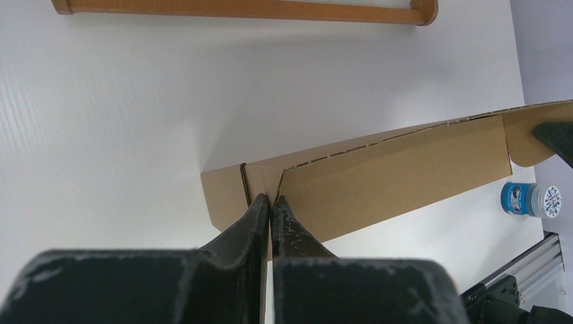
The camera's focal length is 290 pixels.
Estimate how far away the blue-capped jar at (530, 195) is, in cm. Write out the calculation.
Physical size ≈ 6.1 cm
Endpoints: (529, 215), (532, 183)
Size in pixels = √((532 - 529)² + (215 - 183)²) = 32 px
Depth = focal length × physical size / size in pixels = 290 × 6.1 / 32 = 55.3 cm
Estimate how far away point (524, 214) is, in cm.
55.7
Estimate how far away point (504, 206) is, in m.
0.576
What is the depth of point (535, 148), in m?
0.251
